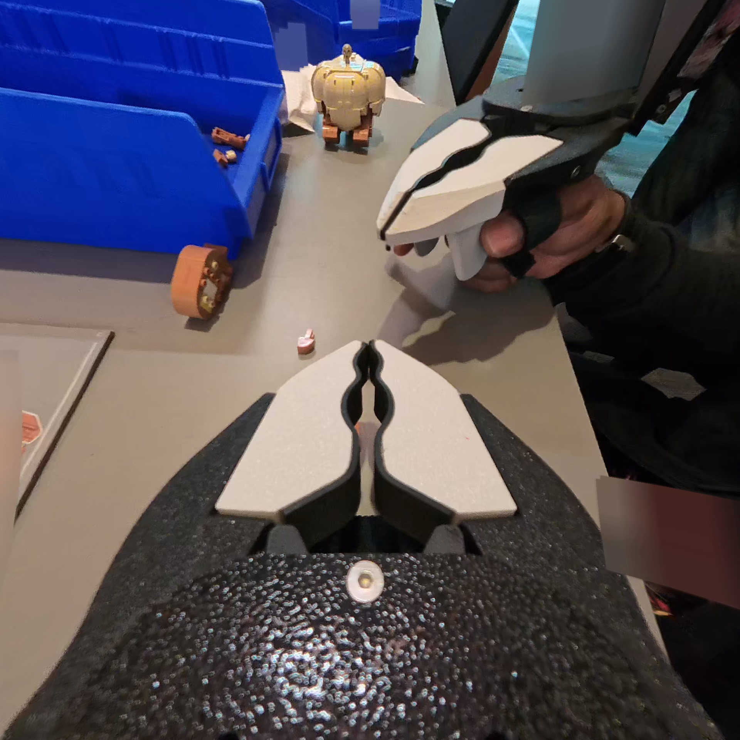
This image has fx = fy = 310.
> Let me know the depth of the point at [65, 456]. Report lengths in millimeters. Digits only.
164
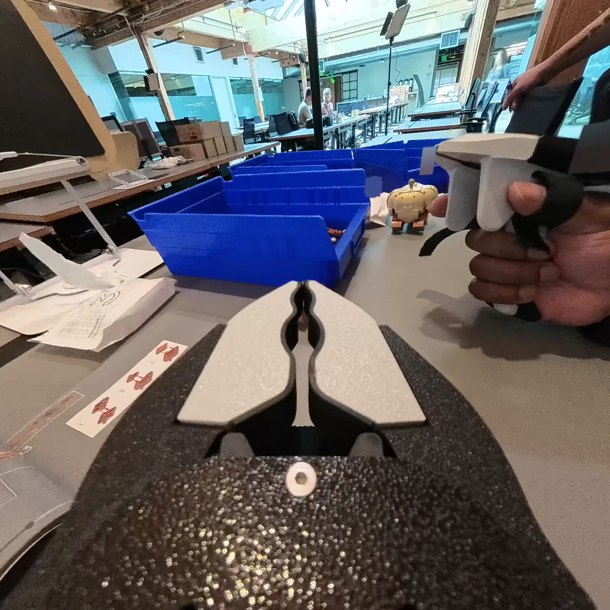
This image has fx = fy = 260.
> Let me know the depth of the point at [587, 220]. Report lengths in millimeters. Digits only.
171
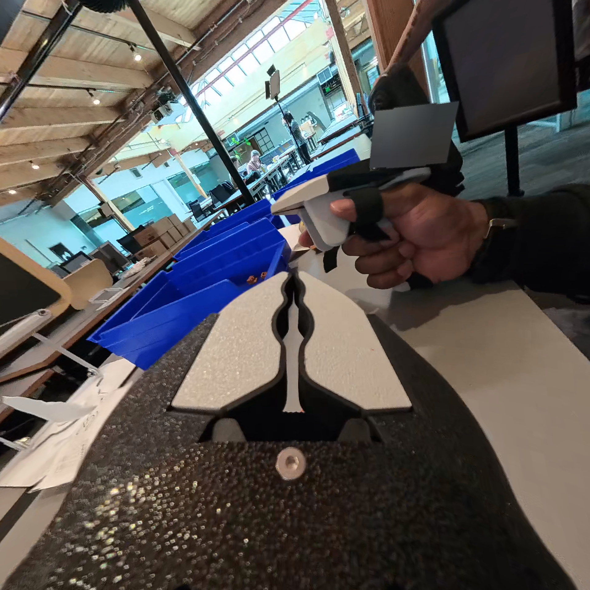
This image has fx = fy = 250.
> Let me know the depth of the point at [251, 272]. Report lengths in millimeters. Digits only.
510
